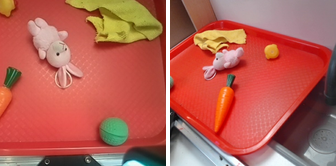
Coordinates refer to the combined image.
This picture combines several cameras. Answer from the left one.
How far away does the pink plush bunny near (52, 48) sit from the point where this was shot (mm)? -> 268 mm
What's the z-distance of the point at (55, 12) from the camera (mm)? -> 312 mm
How far apart are the small round yellow-orange toy near (5, 4) and the crumpled yellow cloth near (122, 16) in real space, point to point (mm)? -> 192 mm
how far away is the point at (144, 6) from the camera in this shot
Give it in mm. -> 349 mm
Is the green textured ball near (113, 131) nearer the camera than the point at (69, 32), or is it the reverse? -> The green textured ball near (113, 131)
What distance separates the small round yellow-orange toy near (5, 4) from the camera (mm)? -> 279 mm
What is the distance between the camera and the point at (98, 34) (mm)? -> 315 mm
